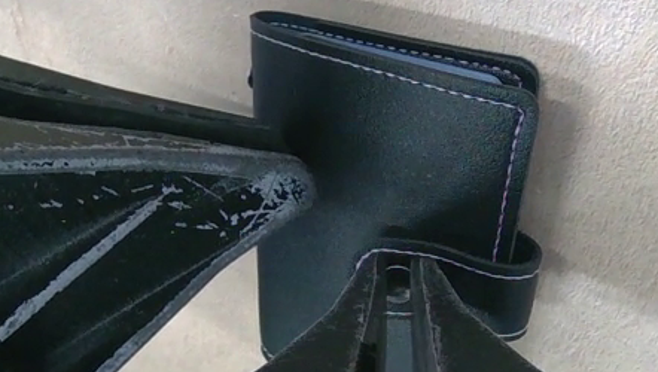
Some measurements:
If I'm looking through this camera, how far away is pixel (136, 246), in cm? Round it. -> 14 cm.
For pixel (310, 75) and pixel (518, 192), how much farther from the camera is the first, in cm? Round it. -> 2 cm.
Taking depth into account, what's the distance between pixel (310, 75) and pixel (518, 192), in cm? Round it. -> 6 cm.
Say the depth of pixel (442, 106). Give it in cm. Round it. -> 14 cm.
